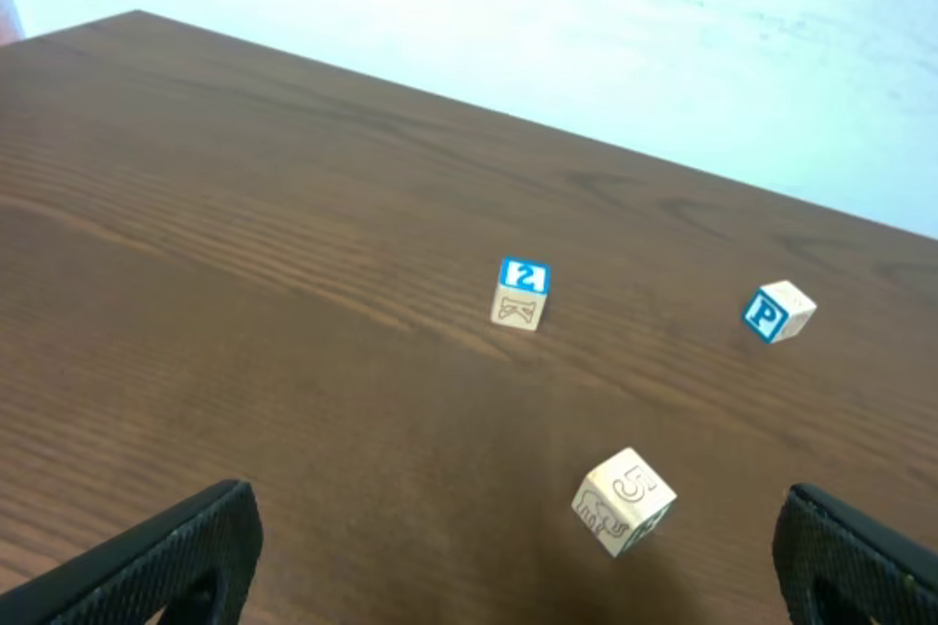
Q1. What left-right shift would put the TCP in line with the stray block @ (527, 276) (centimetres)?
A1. right: 0.8

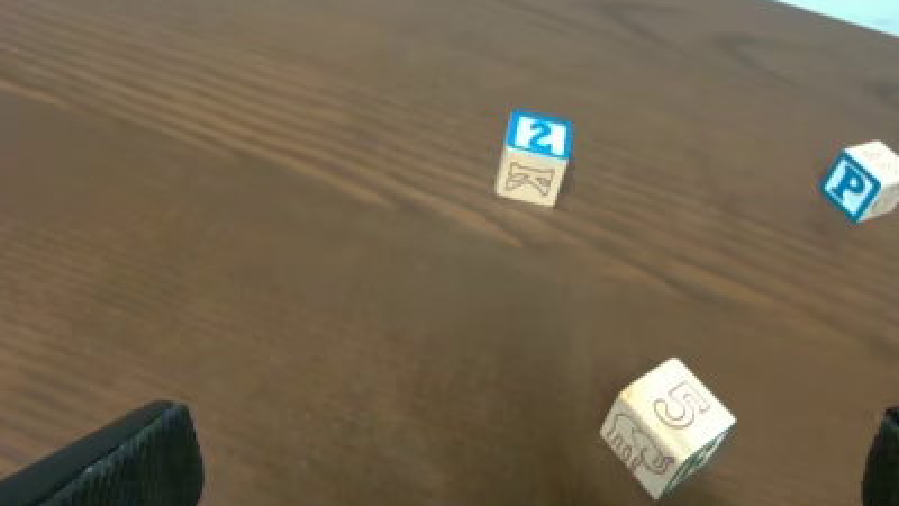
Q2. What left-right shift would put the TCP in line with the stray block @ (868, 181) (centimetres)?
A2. right: 17.6

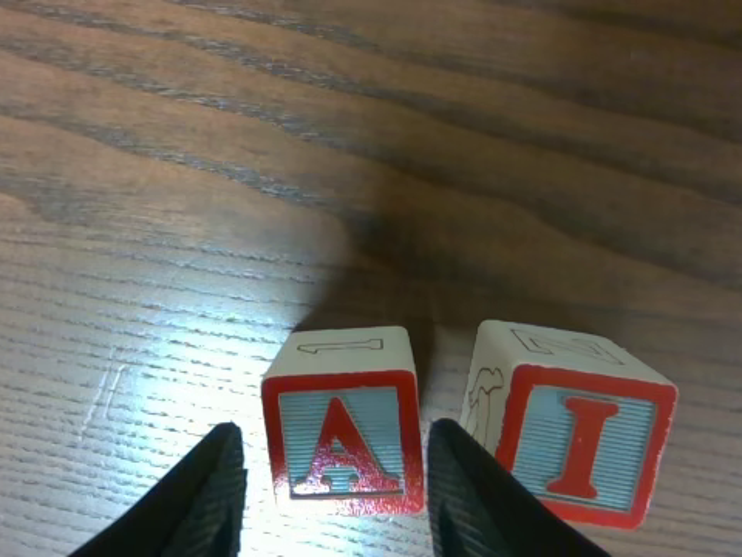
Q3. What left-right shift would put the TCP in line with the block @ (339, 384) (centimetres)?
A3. right: 0.2

